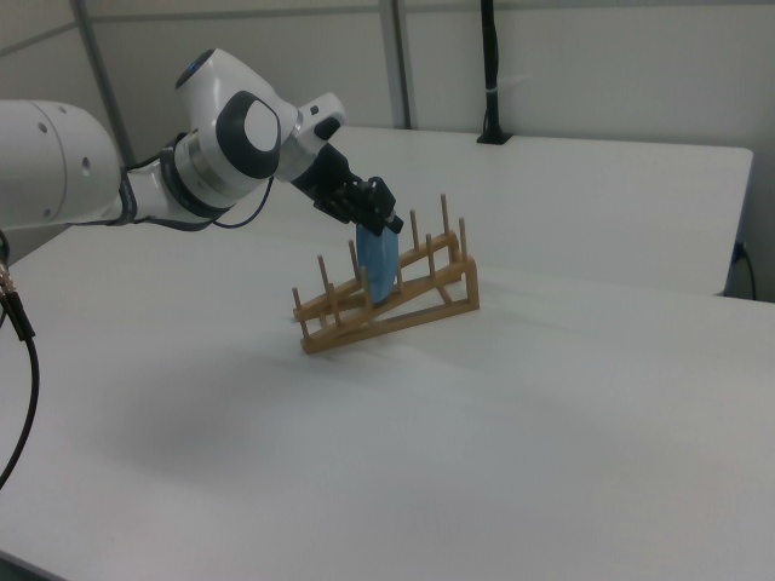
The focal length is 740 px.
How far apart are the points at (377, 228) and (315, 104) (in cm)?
21.8
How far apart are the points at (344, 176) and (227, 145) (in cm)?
20.6
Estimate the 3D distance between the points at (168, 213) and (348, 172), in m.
0.246
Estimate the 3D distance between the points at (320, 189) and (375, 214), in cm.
9.5
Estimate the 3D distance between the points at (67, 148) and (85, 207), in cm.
6.0
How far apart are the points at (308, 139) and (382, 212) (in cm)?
15.2
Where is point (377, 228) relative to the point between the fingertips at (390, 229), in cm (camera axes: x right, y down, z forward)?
-2.0, -0.3, 1.0
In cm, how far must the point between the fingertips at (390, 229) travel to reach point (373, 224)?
2.7
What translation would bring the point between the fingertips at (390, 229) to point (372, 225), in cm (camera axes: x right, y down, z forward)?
-2.7, -0.6, 0.4
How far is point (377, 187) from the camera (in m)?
0.982
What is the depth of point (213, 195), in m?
0.855
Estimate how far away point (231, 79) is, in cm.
86.5
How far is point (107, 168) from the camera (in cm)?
66.0
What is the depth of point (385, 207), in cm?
100.5
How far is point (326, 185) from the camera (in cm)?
97.4
